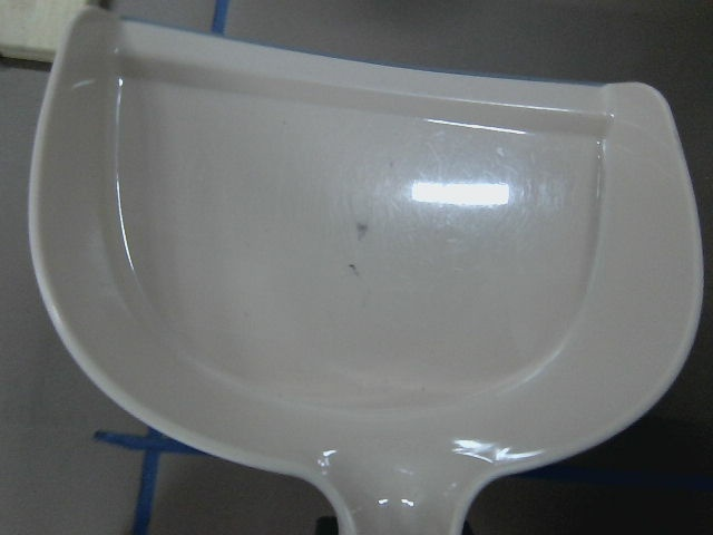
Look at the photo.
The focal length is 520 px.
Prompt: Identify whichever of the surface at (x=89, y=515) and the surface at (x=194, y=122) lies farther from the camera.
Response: The surface at (x=89, y=515).

